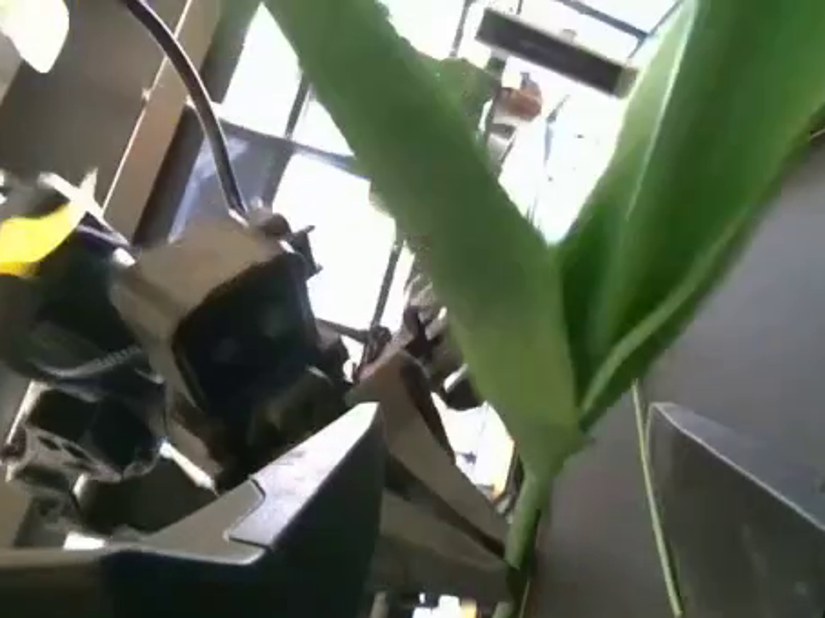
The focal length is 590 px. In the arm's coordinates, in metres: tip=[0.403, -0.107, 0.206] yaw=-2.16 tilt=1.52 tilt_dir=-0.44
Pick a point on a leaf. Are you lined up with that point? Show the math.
Leaf: at (480, 248)
Where the gripper would land, going straight down: right of the image
Gap right in the image ≈ 0.022 m (measured in the arm's xy plane; from this camera angle, the point appears left of the landing spot)
Gap up in the image ≈ 0.022 m
Image right, in the arm's axes = (cos(yaw), sin(yaw)) = (cos(-2.16), sin(-2.16)) = (-0.556, -0.831)
Image up, in the arm's axes = (-sin(yaw), cos(yaw)) = (0.831, -0.556)
Move = gap right × image right + gap up × image up = 0.022 × (-0.556, -0.831) + 0.022 × (0.831, -0.556) = (0.006, -0.031) m
Goal = tip + move = (0.403, -0.107) + (0.006, -0.031) = (0.409, -0.138) m
Distance to move = √(0.006² + (-0.031)²) = 0.032 m
Lined up (within 0.02 m)? 0.032 ≥ 0.02, so no
